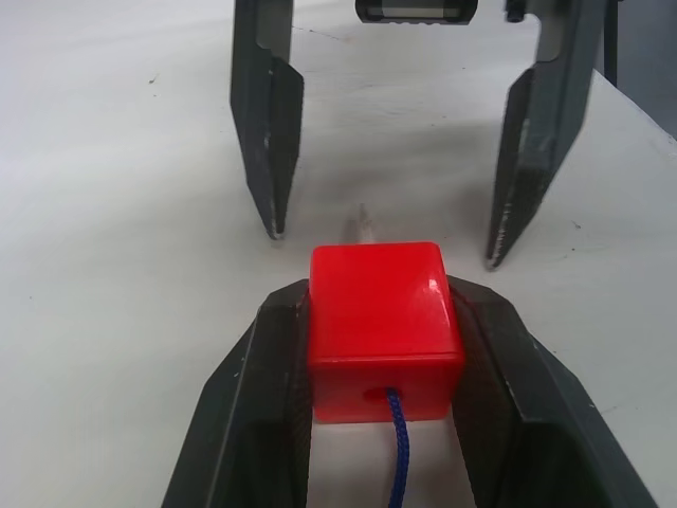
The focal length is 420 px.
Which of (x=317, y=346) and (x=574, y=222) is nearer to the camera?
(x=317, y=346)

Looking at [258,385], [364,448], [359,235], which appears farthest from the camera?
[359,235]

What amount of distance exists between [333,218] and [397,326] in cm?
5.5

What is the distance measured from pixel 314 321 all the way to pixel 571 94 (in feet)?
0.247

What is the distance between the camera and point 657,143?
0.440 feet

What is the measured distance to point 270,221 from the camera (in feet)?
0.379

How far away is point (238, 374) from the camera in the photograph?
6.7 cm

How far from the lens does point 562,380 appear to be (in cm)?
6.3

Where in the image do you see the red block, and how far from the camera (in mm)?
(384,326), 78 mm

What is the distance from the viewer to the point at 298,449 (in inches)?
2.53

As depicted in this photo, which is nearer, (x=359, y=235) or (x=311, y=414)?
(x=311, y=414)

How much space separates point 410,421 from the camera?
0.090 m

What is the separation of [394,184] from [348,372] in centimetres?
7.2

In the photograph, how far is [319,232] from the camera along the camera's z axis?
0.124 metres

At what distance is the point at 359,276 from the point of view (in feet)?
0.282

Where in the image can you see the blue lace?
(401, 467)

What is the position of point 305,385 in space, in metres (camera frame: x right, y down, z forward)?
(-0.006, 0.023, 0.071)

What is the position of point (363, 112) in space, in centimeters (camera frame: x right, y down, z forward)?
(0.9, -5.2, 15.6)
